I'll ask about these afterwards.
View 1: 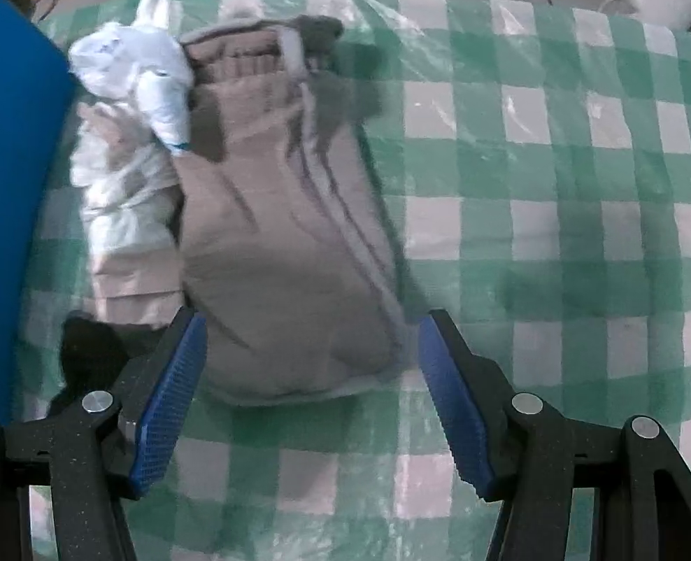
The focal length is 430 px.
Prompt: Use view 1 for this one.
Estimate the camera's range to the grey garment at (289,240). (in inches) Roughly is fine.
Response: About 8in from the camera.

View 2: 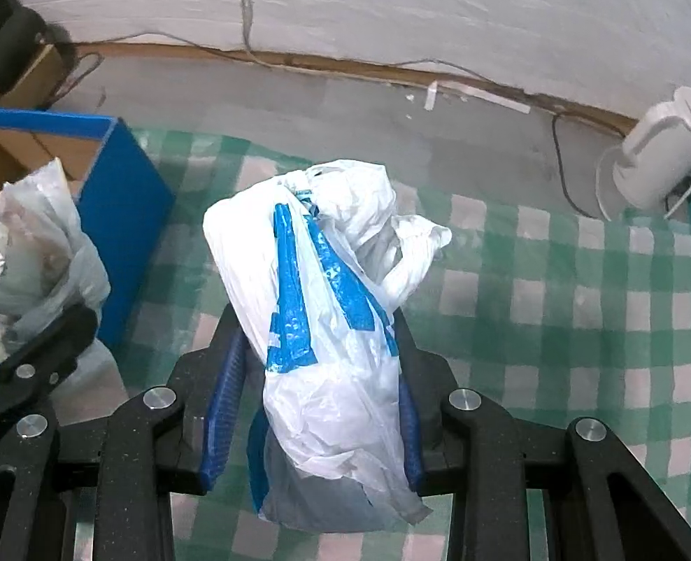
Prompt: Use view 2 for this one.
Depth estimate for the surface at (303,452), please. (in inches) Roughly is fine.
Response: Estimated at 4in.

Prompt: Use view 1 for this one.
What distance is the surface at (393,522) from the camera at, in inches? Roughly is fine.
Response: Maybe 8in.

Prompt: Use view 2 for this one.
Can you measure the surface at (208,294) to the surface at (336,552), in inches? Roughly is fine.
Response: Around 9in.

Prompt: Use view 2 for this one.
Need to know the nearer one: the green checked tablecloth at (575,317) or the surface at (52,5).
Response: Closer: the green checked tablecloth at (575,317)

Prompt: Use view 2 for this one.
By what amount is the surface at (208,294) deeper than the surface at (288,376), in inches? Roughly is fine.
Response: 9in farther.

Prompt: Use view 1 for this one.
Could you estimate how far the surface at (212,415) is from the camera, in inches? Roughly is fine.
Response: It's about 9in away.

